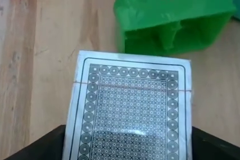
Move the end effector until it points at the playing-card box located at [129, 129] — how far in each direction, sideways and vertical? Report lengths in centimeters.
right: 0.0 cm and up: 1.1 cm
